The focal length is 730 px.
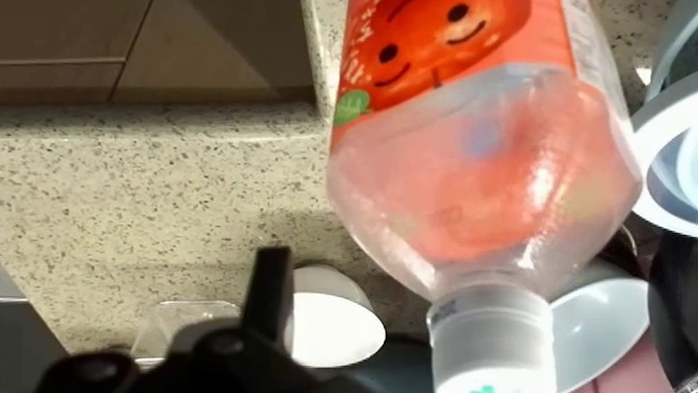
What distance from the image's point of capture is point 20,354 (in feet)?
3.26

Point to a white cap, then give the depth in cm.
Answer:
[494, 354], 17.3 cm

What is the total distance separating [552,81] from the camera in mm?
191

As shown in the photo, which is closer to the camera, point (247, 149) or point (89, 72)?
point (247, 149)

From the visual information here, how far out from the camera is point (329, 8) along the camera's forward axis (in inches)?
18.20

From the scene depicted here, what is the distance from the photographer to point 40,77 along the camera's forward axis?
638 millimetres

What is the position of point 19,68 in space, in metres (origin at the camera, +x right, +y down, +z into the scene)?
(-0.291, -0.113, 0.649)

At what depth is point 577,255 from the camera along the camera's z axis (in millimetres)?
203

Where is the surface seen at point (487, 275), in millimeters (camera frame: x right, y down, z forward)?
(36, 21, 190)

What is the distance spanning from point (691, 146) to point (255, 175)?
12.93 inches

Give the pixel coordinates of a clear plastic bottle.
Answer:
(459,37)

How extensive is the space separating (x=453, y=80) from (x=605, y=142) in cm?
4.4

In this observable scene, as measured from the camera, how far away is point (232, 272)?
69.0 centimetres

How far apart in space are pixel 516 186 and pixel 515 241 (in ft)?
0.05

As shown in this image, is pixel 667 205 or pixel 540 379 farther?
pixel 667 205

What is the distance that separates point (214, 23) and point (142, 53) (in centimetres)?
7.1

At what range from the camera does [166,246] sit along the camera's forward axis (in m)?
0.67

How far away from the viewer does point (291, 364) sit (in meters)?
0.11

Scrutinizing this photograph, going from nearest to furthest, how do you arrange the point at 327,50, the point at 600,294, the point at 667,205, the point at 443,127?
the point at 443,127, the point at 667,205, the point at 327,50, the point at 600,294
